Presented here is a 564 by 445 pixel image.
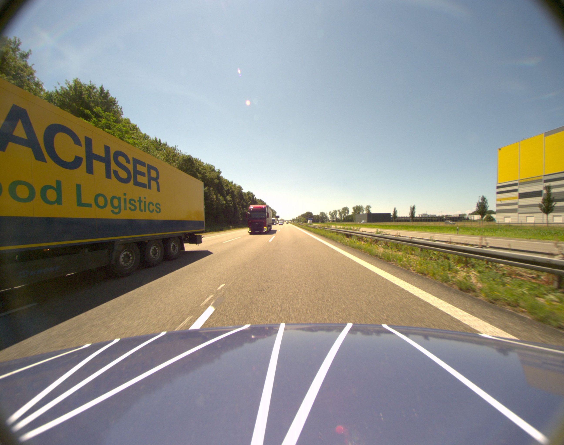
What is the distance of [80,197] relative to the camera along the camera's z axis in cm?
450

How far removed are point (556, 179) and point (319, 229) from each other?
263 feet

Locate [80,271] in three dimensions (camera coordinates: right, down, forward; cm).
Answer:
(-458, 105, 449)

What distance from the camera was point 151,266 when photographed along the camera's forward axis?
699 centimetres

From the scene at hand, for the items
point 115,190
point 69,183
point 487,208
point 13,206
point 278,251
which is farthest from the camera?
point 487,208

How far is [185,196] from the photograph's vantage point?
938 centimetres

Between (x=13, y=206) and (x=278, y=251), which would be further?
(x=278, y=251)

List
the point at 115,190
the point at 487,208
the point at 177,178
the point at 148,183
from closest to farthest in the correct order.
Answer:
the point at 115,190
the point at 148,183
the point at 177,178
the point at 487,208

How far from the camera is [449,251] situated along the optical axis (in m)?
6.09

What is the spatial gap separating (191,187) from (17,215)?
6.89 meters

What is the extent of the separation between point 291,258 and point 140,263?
18.5 ft

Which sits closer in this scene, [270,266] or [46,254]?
[46,254]

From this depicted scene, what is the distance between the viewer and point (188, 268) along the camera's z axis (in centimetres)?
743

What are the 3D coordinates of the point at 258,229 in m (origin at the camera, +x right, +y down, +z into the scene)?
(-3.20, 0.60, 25.55)

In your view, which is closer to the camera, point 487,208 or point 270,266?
point 270,266

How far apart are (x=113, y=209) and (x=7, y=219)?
6.94 ft

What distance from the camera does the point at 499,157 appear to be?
72597mm

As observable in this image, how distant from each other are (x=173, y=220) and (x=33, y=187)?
471 centimetres

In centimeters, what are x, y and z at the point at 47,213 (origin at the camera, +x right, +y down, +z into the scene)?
(-461, -22, 387)

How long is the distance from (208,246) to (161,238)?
6.85 m

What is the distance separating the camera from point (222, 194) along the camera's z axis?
5324 cm

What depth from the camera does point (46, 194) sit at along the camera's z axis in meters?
3.85

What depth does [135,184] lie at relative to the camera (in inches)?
245
